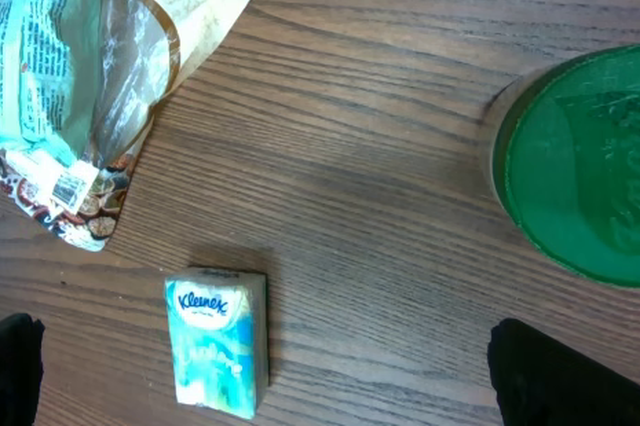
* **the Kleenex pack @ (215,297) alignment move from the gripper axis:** Left: 0.03 m, then down: 0.08 m.
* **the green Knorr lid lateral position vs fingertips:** Right: 0.09 m.
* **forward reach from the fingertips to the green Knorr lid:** 0.04 m.
